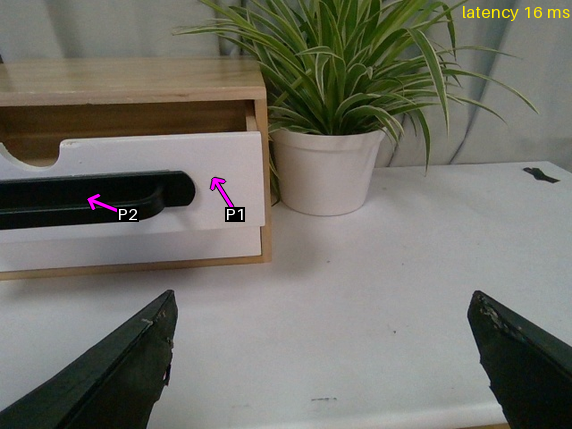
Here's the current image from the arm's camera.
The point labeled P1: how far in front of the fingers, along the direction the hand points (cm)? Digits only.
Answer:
17.4
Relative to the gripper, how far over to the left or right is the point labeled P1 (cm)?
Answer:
left 6.4
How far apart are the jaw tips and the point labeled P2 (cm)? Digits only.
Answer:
22.3
